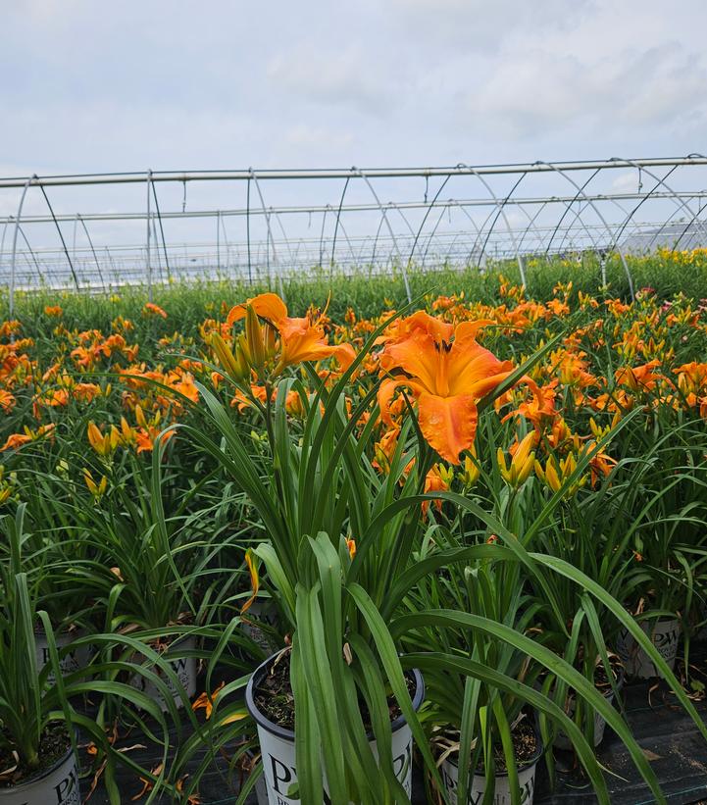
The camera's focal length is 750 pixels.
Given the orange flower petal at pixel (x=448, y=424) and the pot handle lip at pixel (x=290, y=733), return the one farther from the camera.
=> pot handle lip
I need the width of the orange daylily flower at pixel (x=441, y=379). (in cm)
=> 14.9
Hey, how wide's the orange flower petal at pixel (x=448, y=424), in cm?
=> 5.9
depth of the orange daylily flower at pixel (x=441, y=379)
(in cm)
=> 83.0
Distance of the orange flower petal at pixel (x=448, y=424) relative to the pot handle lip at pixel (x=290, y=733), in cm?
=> 43.6
